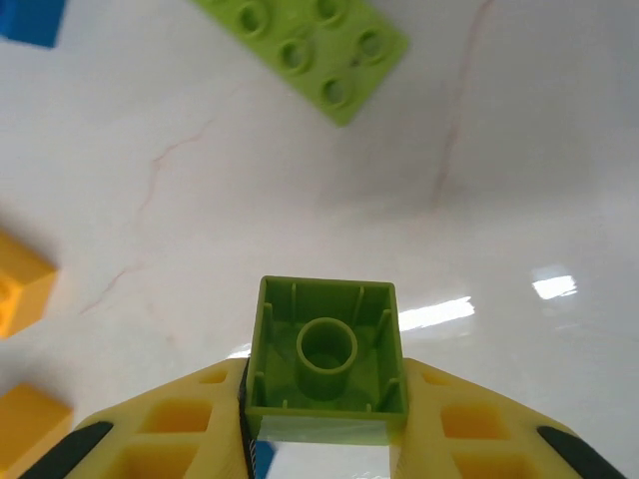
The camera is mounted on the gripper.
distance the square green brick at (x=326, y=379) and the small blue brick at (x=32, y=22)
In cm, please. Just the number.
15.0

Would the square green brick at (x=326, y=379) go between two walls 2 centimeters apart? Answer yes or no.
no

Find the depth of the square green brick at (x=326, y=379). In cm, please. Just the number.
8.1

